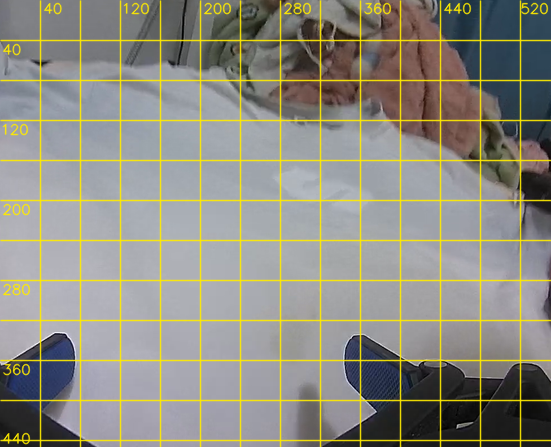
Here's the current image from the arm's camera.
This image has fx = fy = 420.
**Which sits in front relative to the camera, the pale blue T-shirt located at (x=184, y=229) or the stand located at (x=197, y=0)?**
pale blue T-shirt

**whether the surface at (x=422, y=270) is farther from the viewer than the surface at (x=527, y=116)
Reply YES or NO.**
NO

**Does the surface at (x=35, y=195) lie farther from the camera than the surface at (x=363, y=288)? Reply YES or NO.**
NO

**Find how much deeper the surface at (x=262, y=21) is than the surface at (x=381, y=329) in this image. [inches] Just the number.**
38.3

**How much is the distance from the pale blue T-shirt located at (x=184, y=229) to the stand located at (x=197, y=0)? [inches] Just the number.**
44.2

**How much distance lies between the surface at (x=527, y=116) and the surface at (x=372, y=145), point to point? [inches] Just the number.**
67.8

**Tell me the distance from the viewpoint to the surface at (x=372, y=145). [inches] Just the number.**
21.5

